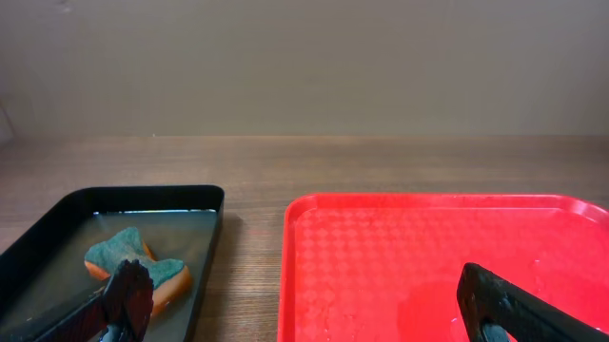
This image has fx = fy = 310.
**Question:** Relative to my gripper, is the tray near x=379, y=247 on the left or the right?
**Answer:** right

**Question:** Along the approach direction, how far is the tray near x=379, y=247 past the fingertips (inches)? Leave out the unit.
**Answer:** 7.9

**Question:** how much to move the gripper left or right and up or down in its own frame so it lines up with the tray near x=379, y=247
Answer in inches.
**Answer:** right: 3.3, down: 6.1

